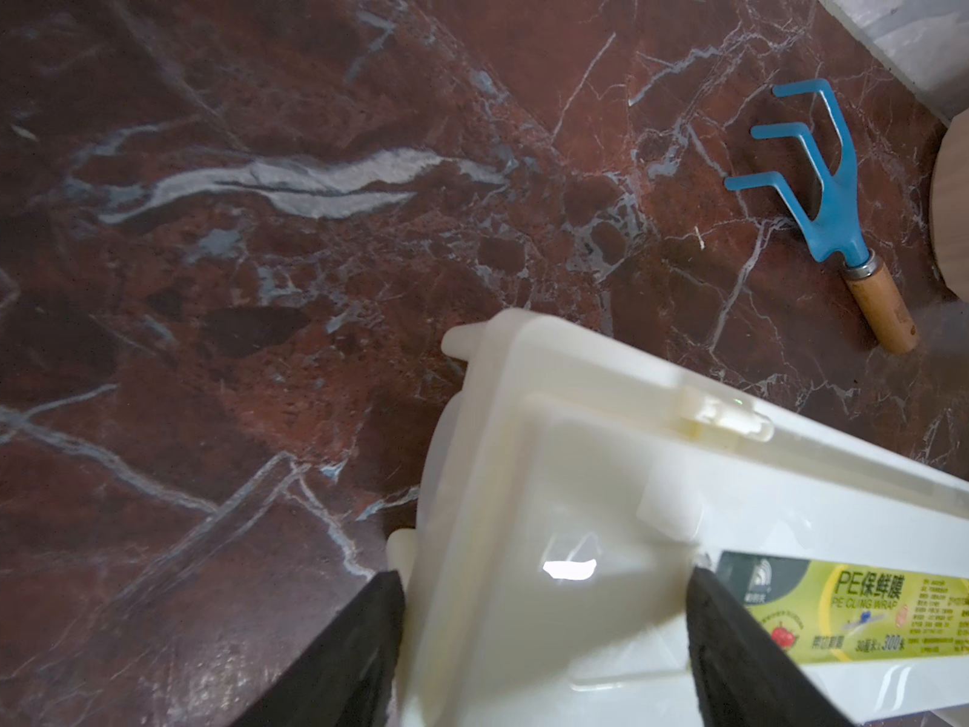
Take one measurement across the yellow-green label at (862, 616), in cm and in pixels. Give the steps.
Actual size ≈ 3.2 cm
Opposite edges: (857, 661), (868, 566)
Size in pixels = √((868 - 857)² + (661 - 566)²) = 96 px
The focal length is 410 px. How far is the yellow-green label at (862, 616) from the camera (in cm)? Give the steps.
Distance = focal length × actual size / size in pixels = 410 × 3.2 / 96 = 13.7 cm
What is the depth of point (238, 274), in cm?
12.8
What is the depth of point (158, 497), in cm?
12.3
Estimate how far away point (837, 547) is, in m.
0.12
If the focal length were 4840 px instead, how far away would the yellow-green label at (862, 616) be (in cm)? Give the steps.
Distance = focal length × actual size / size in pixels = 4840 × 3.2 / 96 = 161.3 cm
